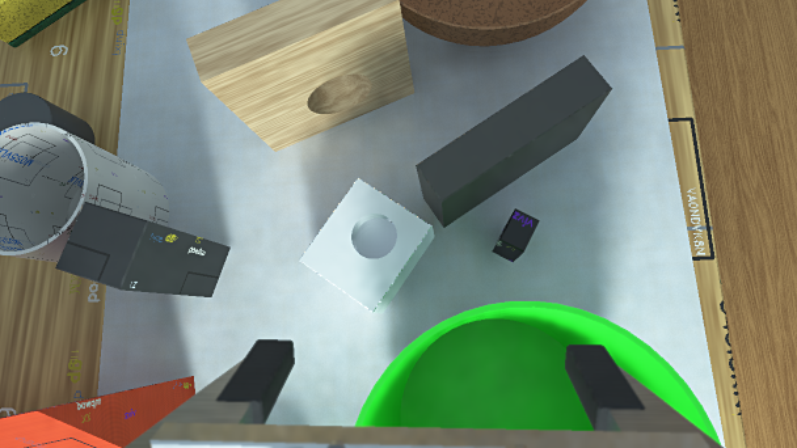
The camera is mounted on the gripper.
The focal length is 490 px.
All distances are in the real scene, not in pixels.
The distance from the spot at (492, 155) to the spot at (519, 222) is 0.043 m.
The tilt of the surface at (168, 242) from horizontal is 90°.
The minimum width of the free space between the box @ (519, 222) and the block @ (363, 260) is 0.039 m.
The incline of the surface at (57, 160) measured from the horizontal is 89°.
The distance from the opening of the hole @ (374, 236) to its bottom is 0.013 m.
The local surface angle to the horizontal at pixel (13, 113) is 0°.
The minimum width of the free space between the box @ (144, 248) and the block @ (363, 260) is 0.062 m.
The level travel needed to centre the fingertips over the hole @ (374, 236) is 0.070 m.
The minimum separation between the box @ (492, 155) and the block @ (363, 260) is 0.009 m.
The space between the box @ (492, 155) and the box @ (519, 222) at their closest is 0.021 m.
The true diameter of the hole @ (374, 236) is 0.027 m.
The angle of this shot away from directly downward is 12°.
